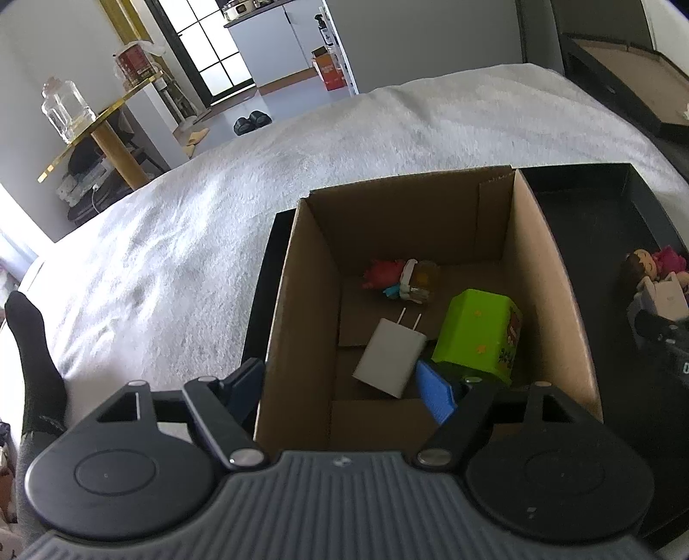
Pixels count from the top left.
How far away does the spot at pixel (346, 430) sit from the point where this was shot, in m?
Roughly 0.193m from the viewpoint.
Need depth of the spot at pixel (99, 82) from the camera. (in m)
Somewhere near 1.004m.
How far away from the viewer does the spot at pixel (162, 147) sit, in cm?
That's 139.8cm.
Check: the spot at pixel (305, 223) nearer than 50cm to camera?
Yes
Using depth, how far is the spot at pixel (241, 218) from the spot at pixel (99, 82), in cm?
Best guess: 153.3cm.
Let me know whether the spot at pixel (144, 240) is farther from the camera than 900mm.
No
